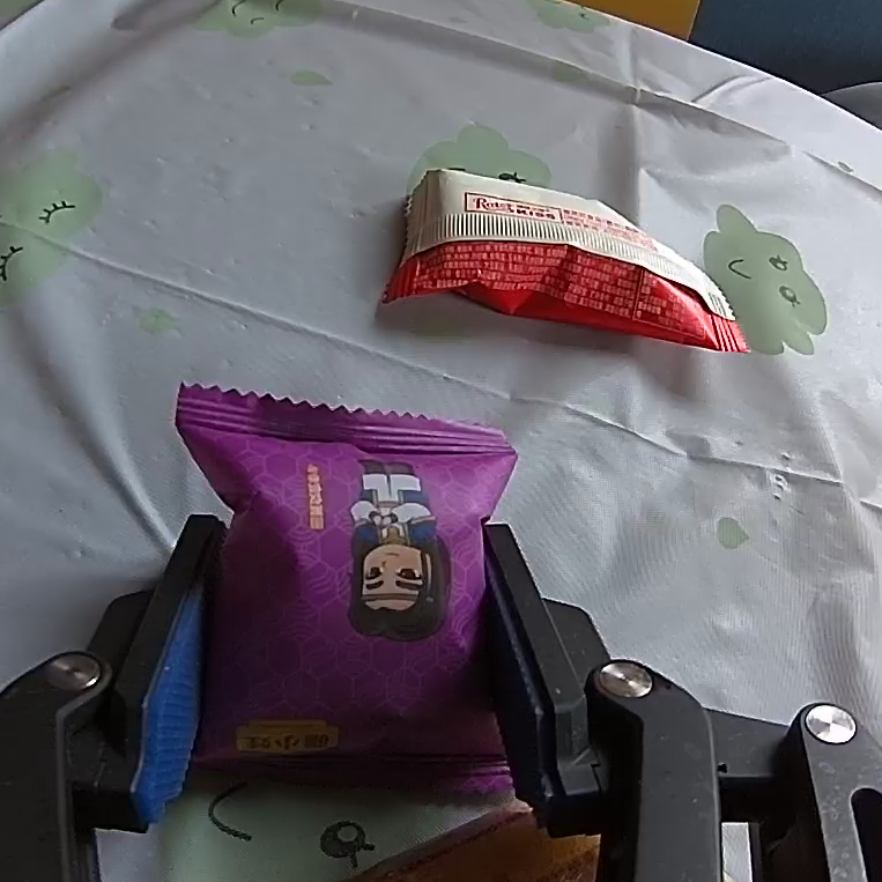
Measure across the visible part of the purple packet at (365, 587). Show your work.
True span ≈ 3.9 cm
Edges: (212, 585), (484, 590)
Span in pixels = √((484 − 212)² + (590 − 585)²) = 272 px
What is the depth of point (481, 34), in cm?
27.1
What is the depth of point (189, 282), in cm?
16.4
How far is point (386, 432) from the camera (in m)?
0.112
